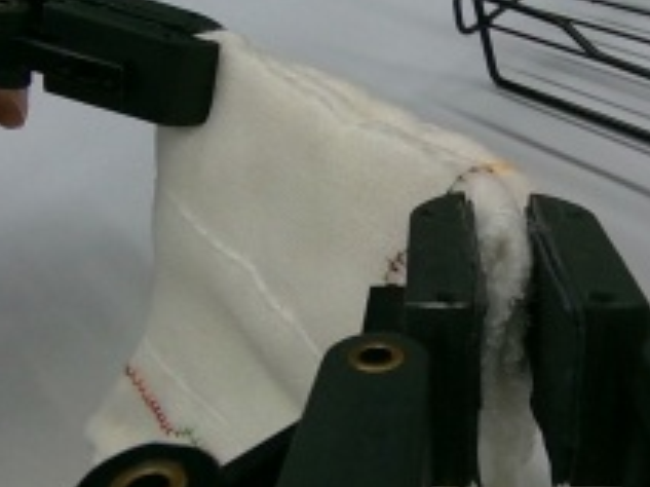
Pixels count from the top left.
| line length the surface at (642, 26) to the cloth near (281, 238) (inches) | 9.5 |
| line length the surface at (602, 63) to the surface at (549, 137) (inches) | 2.2 |
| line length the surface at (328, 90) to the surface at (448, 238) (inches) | 3.1 |
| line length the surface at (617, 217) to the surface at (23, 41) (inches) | 7.4 |
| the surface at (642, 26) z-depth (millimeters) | 300 |
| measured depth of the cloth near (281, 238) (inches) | 6.1 |
